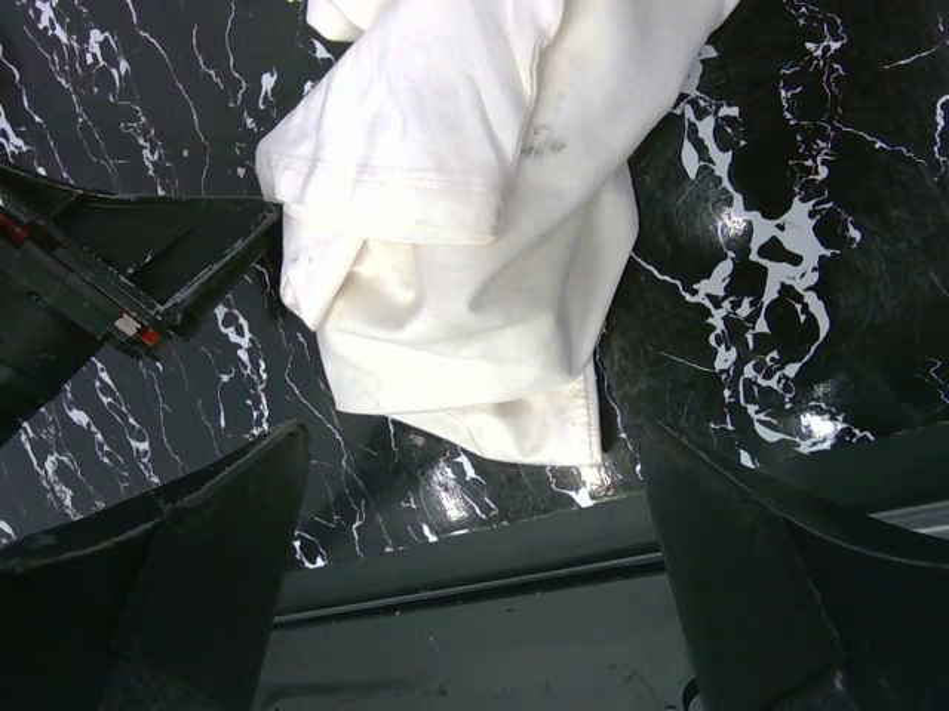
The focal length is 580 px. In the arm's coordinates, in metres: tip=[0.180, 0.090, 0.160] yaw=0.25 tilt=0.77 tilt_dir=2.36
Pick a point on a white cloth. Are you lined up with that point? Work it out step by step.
White cloth: at (450, 177)
Going straight down, the gripper lands at: (615, 337)
Gap right in the image ≈ -0.047 m
Gap up in the image ≈ 0.071 m
Image right, in the arm's axes = (cos(yaw), sin(yaw)) = (cos(0.25), sin(0.25)) = (0.969, 0.247)
Image up, in the arm's axes = (-sin(yaw), cos(yaw)) = (-0.247, 0.969)
Move = gap right * image right + gap up * image up = -0.047 * (0.969, 0.247) + 0.071 * (-0.247, 0.969) = (-0.063, 0.057) m
Goal = tip + move = (0.180, 0.090) + (-0.063, 0.057) = (0.117, 0.147) m
Distance to move = sqrt((-0.063)^2 + 0.057^2) = 0.085 m
Lined up (within 0.02 m)? 0.085 >= 0.02, so no
